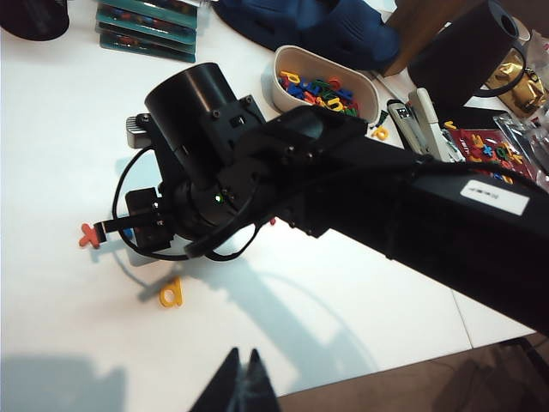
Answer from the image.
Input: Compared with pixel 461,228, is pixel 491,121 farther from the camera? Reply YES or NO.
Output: YES
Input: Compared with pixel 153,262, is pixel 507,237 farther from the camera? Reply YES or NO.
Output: NO
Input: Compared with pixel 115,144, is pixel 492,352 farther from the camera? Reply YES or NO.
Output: YES
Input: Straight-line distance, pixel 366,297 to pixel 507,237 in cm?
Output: 37.8 cm
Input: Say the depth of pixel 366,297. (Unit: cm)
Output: 52.2 cm
